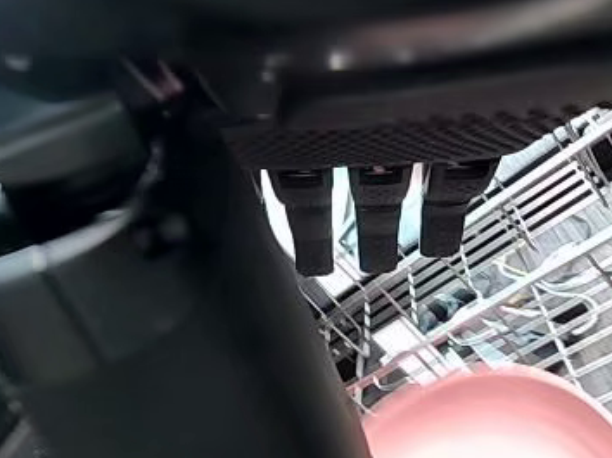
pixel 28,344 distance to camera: 5 cm
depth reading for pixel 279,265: 7 cm
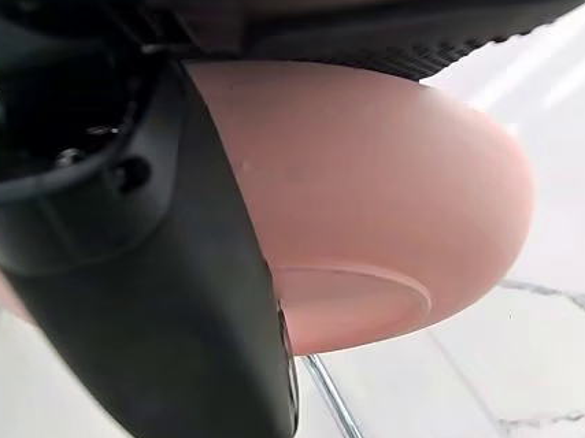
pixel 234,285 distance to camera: 7 cm
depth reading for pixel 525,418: 48 cm
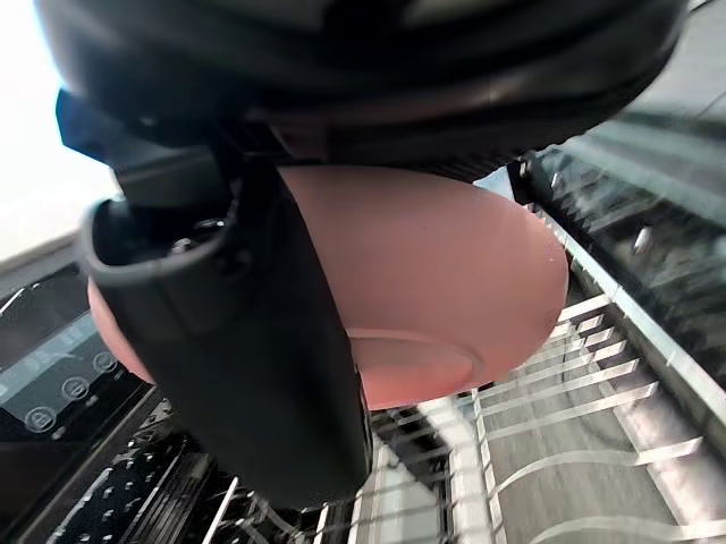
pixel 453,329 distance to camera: 9 cm
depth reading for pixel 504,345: 10 cm
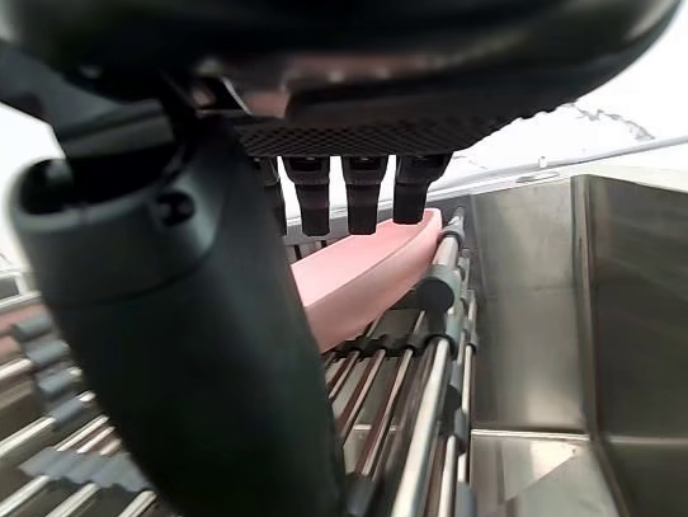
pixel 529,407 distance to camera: 30 cm
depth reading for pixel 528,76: 5 cm
